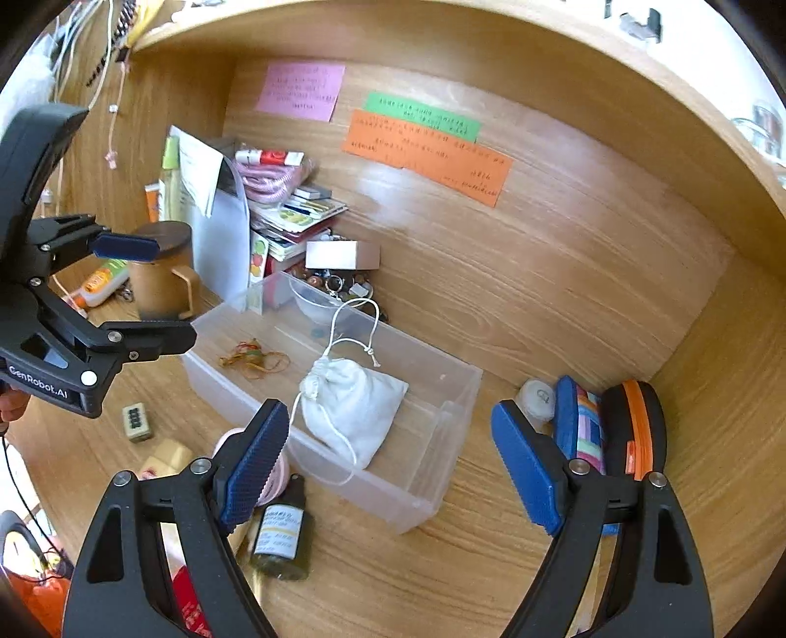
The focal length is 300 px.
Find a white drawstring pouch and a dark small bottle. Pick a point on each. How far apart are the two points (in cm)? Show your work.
White drawstring pouch: at (351, 402), depth ≈ 26.9 cm
Dark small bottle: at (282, 535), depth ≈ 15.8 cm
Offset across the image ≈ 8.0 cm
Depth offset = 26.9 - 15.8 = 11.1 cm
Total distance = √(offset across the image² + depth offset²) = √(8.0² + 11.1²) = 13.7 cm
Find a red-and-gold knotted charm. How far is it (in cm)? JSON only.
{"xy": [253, 358], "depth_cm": 30.5}
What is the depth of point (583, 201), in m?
0.27
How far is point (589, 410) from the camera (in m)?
0.30
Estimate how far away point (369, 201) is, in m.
0.38
